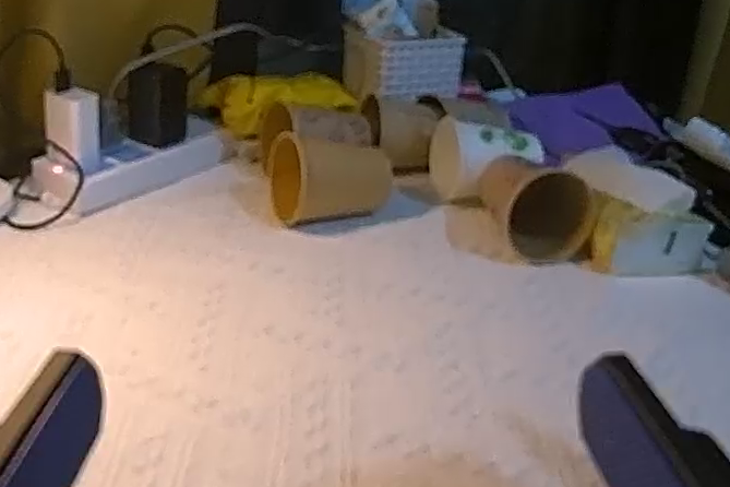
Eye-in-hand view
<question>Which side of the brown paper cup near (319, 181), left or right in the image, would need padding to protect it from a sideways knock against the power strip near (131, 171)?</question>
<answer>left</answer>
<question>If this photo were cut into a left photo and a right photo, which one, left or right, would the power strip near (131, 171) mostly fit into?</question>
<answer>left</answer>
